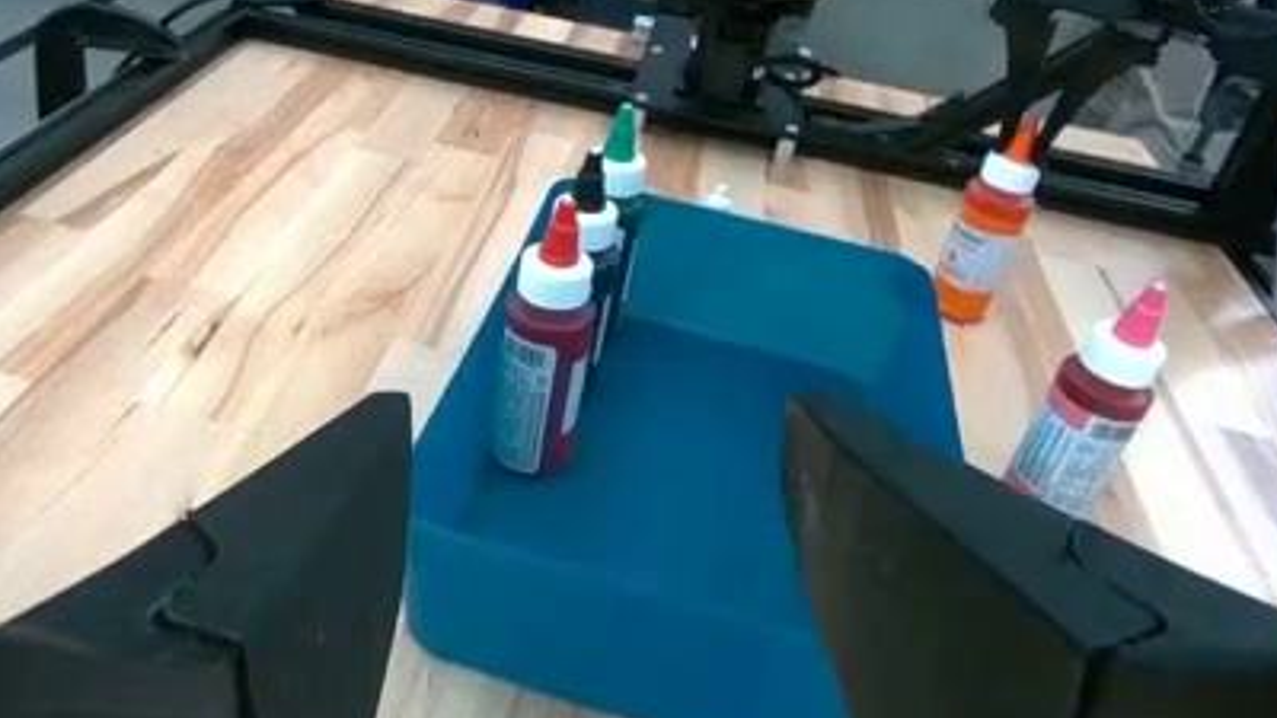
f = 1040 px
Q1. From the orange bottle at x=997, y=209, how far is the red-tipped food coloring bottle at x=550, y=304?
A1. 29.7 cm

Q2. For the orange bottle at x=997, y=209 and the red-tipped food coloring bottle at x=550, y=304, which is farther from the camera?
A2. the orange bottle

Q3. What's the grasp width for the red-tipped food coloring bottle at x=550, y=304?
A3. 3.4 cm

